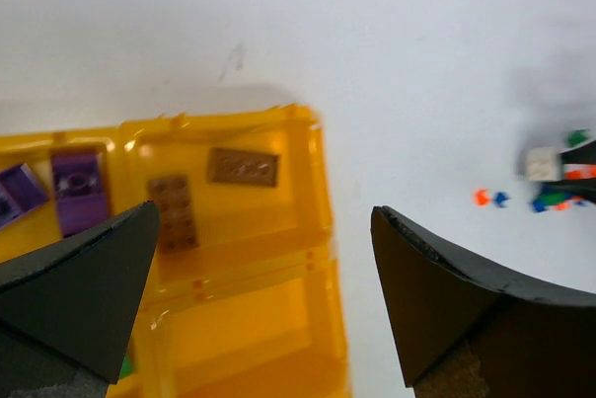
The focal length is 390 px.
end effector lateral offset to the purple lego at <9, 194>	16.8 centimetres left
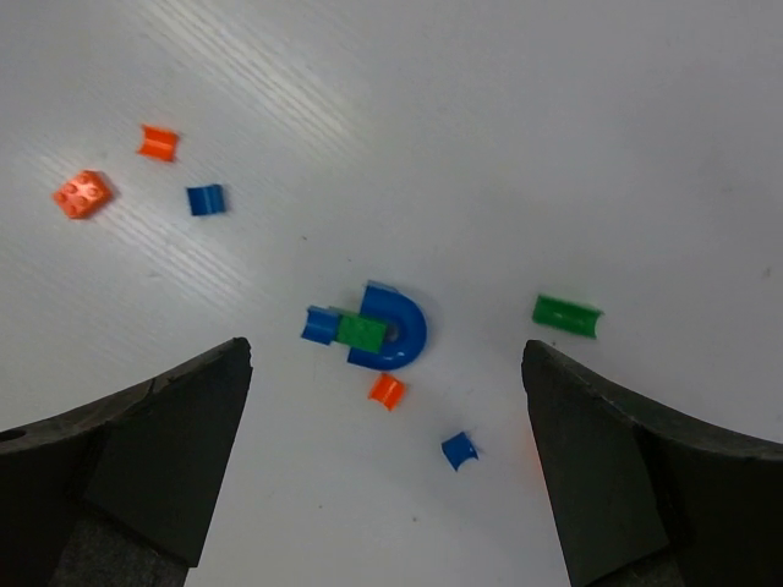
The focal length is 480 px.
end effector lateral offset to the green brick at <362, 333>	1.5 centimetres left
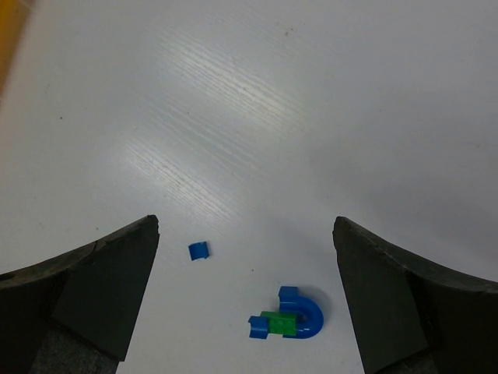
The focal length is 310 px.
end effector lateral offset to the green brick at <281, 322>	2.8 centimetres right
